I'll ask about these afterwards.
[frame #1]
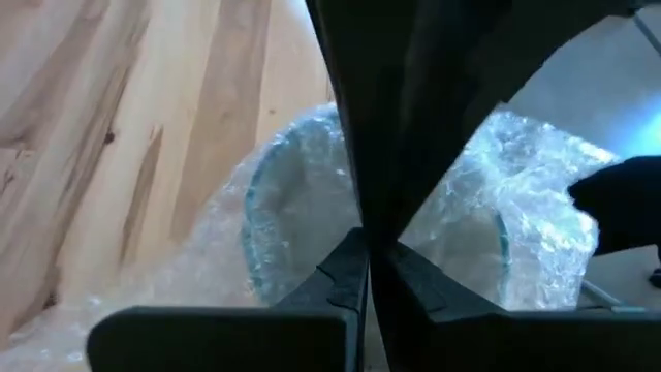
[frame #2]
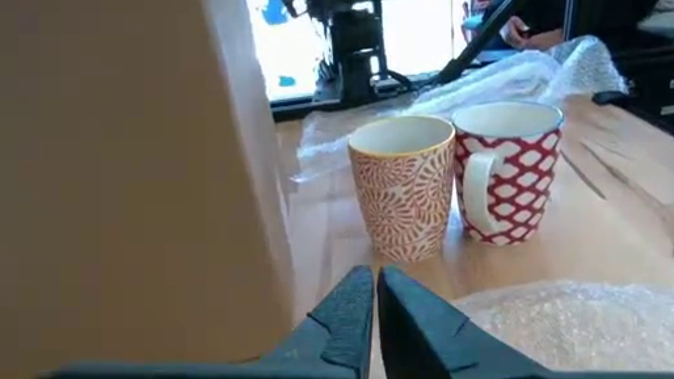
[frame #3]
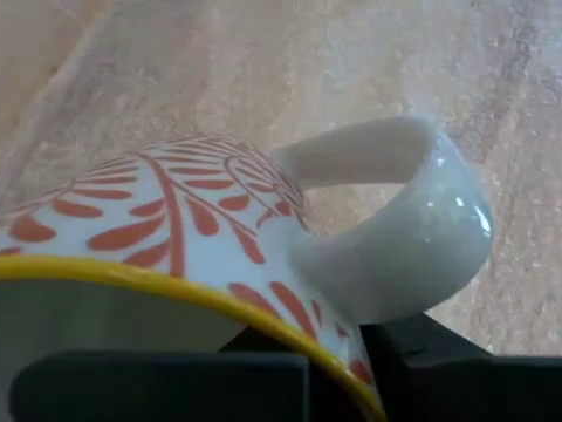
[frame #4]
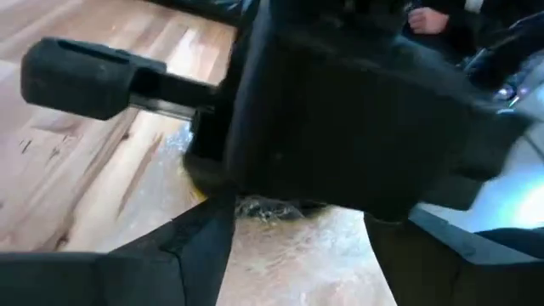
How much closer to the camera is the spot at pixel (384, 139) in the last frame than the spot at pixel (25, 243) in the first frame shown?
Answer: 0.121 m
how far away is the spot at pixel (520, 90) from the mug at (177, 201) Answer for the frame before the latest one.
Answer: 0.216 m
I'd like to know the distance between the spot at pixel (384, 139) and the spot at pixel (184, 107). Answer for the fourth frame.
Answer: 0.087 m
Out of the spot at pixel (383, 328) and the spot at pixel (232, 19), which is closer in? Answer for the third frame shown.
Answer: the spot at pixel (383, 328)
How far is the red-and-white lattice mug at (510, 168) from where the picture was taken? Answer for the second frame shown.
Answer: 0.322 m
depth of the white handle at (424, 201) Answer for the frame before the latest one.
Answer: 0.072 m
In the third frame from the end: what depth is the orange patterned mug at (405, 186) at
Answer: 0.318 m
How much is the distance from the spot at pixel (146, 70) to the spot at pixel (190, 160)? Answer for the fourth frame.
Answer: 0.038 m
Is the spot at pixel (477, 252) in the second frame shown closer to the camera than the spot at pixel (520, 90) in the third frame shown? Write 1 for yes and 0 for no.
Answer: 0
